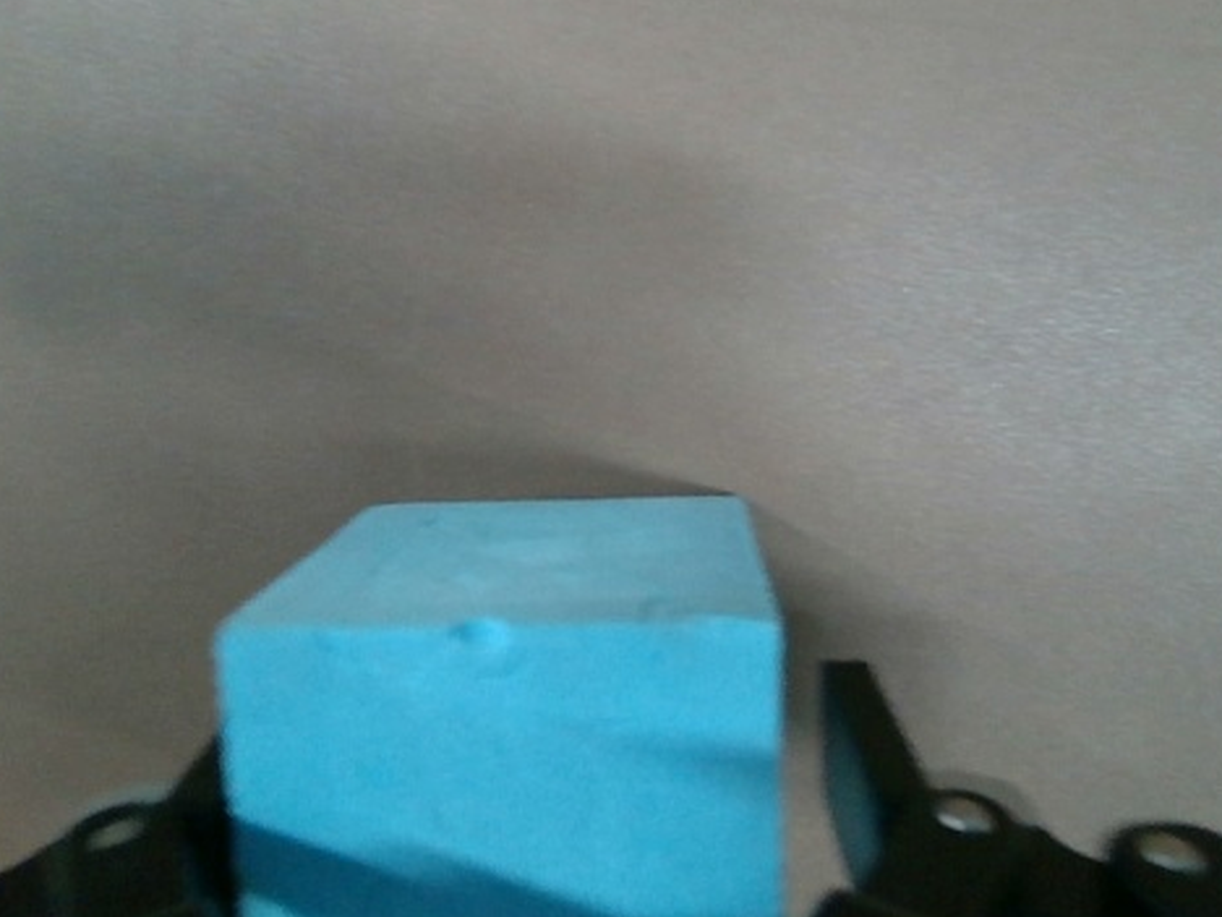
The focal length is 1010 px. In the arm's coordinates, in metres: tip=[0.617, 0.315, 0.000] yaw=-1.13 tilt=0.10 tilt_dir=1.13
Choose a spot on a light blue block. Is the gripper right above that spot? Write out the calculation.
Light blue block: at (502, 709)
Going straight down, the gripper lands at: (572, 690)
Gap right in the image ≈ -0.001 m
Gap up in the image ≈ 0.022 m
Image right, in the arm's axes = (cos(yaw), sin(yaw)) = (cos(-1.13), sin(-1.13)) = (0.427, -0.904)
Image up, in the arm's axes = (-sin(yaw), cos(yaw)) = (0.904, 0.427)
Move = gap right × image right + gap up × image up = -0.001 × (0.427, -0.904) + 0.022 × (0.904, 0.427) = (0.019, 0.010) m
Target = tip + move = (0.617, 0.315) + (0.019, 0.010) = (0.636, 0.325) m
Length of the move = √(0.019² + 0.010²) = 0.021 m
Lined up (within 0.02 m)? 0.021 ≥ 0.02, so no
